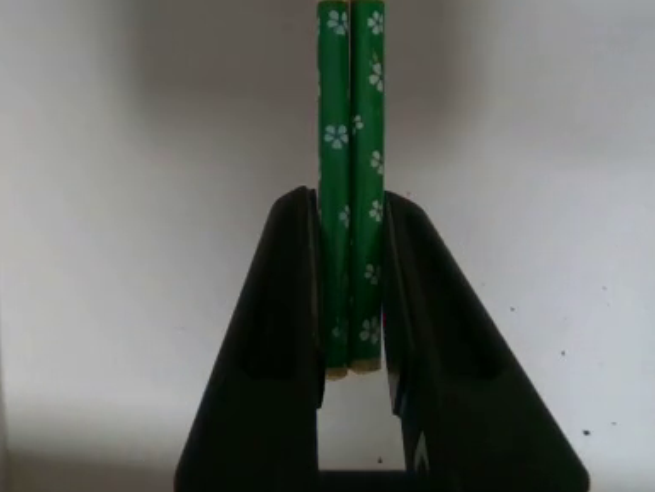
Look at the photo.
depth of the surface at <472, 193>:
172 millimetres
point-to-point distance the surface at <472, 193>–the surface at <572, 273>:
42 millimetres
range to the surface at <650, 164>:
168 millimetres
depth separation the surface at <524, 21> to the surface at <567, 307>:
28 millimetres
